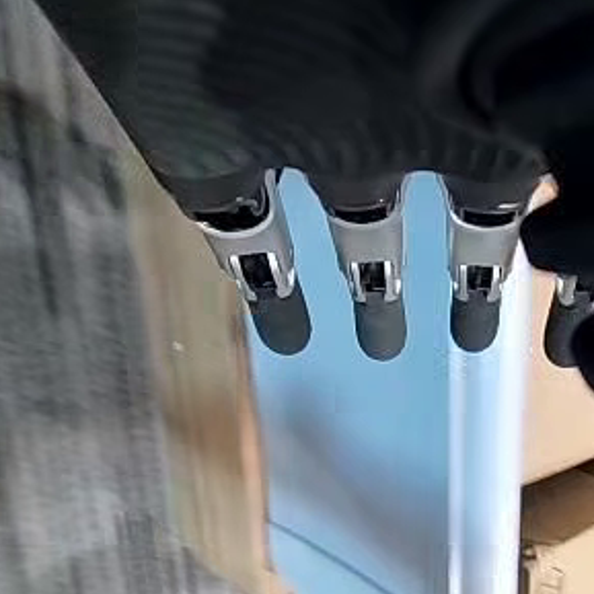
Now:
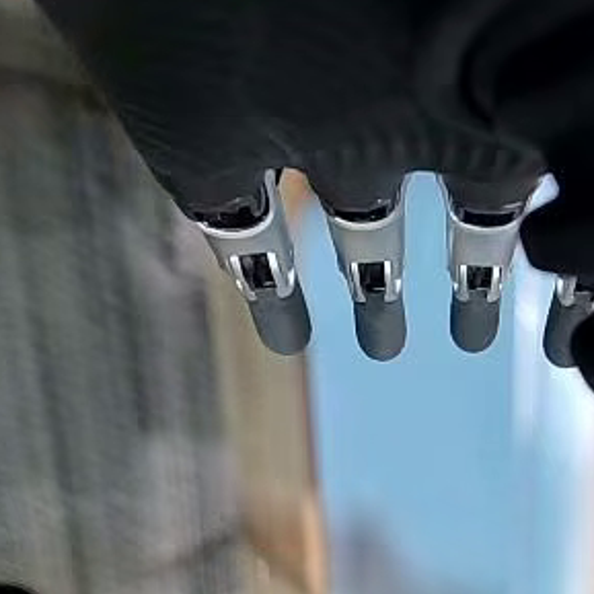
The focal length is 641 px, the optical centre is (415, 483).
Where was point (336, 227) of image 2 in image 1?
on the gripper
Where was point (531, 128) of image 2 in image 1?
on the gripper
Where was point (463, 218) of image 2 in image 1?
on the gripper
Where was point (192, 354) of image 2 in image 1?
[95, 228]
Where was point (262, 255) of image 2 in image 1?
on the gripper
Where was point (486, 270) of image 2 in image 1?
on the gripper
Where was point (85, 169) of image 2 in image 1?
out of view
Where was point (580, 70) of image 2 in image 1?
on the gripper
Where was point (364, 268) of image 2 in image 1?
on the gripper
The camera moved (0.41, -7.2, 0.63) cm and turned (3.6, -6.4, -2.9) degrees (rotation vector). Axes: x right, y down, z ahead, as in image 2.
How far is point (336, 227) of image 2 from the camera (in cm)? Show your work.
Same point in image 1: it moves with the camera, so can't triangulate
Estimated depth ≈ 13.5 cm
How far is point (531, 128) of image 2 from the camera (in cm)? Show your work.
Same point in image 1: it moves with the camera, so can't triangulate
Estimated depth ≈ 6.0 cm
